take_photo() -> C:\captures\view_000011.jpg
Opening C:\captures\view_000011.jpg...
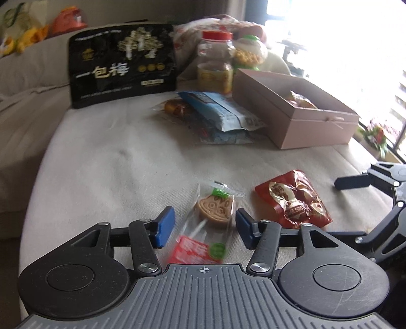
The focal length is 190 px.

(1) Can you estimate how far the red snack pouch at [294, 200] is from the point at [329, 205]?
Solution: 0.066 m
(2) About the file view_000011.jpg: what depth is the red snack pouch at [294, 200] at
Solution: 0.170 m
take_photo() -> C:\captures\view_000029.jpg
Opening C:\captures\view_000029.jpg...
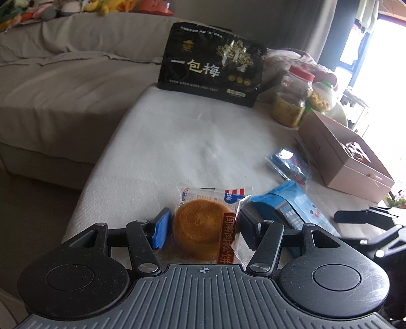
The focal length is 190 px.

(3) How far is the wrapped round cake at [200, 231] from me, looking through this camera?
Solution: 0.123 m
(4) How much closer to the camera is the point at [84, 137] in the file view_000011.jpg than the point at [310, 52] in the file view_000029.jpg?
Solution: 0.442 m
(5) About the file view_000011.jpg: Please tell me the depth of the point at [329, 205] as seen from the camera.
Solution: 0.189 m
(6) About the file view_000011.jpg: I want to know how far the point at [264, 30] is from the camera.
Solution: 0.405 m
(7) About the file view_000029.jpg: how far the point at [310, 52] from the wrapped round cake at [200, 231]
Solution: 0.971 m
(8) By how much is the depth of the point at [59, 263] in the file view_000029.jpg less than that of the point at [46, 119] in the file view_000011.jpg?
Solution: 0.365 m
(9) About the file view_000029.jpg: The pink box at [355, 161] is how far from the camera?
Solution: 0.237 m
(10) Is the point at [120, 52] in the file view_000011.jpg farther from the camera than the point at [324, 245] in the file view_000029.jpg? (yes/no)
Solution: yes
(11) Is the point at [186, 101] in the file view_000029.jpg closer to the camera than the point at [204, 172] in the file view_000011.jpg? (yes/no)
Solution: no
